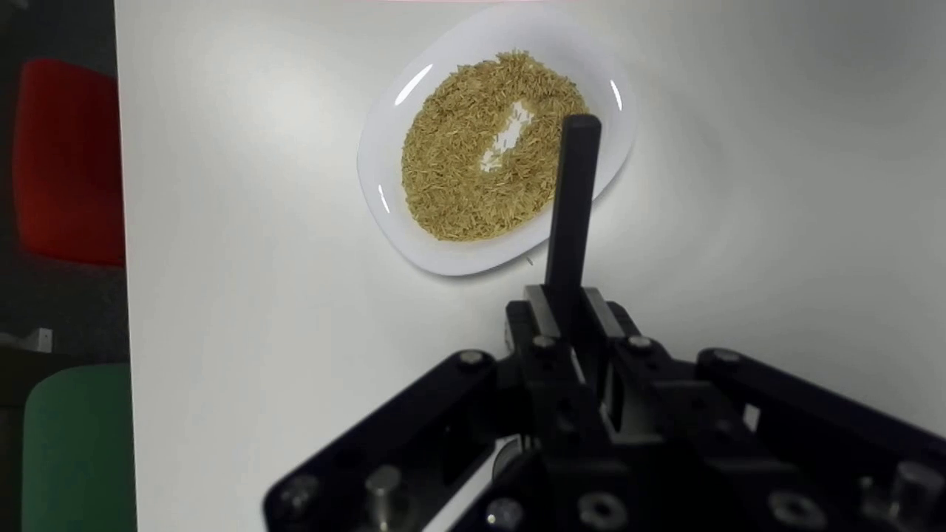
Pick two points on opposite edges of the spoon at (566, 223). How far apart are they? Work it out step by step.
True size ≈ 1.1 cm
Endpoints: (551, 222), (588, 226)
Size in the image = √((588 - 551)² + (226 - 222)²) = 37 px
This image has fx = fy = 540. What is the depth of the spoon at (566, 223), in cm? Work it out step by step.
Distance from the camera = focal length × true size / size in the image = 540 × 1.1 / 37 = 16.1 cm
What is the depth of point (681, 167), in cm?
36.1
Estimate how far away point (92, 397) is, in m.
0.891
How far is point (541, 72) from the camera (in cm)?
42.1
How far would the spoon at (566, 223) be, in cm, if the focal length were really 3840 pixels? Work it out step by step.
Distance from the camera = focal length × true size / size in the image = 3840 × 1.1 / 37 = 114.2 cm
